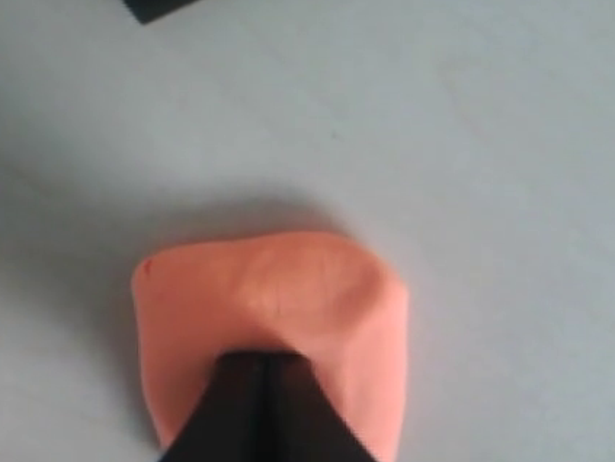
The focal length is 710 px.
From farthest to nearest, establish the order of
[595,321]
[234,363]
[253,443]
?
[595,321]
[234,363]
[253,443]

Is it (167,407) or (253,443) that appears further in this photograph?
(167,407)

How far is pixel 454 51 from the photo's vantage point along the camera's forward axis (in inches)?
4.44

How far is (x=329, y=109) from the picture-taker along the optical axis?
115 millimetres

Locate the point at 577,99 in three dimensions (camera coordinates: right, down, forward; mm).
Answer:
(42, -21, 116)

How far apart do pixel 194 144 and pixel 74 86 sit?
2.1cm

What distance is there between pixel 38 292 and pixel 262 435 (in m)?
0.054

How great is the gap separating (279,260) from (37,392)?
2.17 inches

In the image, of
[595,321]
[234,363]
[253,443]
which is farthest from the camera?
[595,321]

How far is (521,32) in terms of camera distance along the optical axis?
112mm

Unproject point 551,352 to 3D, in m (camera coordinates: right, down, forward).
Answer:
(0.043, 0.021, 0.132)

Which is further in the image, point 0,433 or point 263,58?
point 0,433

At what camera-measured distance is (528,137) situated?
11.8 centimetres

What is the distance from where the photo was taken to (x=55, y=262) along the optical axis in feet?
0.403

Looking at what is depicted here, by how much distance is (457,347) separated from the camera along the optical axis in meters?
0.131

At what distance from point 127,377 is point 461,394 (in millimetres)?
61

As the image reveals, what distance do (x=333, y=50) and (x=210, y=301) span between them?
4.4 centimetres

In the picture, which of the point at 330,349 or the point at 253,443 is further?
the point at 330,349

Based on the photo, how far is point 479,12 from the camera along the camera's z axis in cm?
11.1

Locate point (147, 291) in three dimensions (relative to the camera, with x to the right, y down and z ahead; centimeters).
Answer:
(-2.6, 1.0, 11.7)

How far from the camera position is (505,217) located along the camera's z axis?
0.123 metres

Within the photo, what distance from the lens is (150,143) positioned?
0.116 meters
